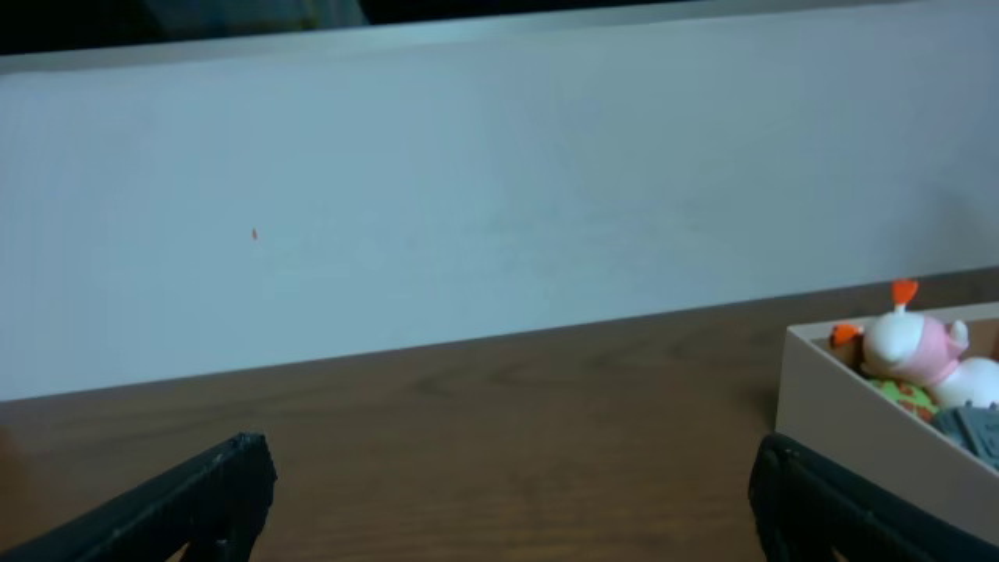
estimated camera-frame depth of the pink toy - 0.353 m
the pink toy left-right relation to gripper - right
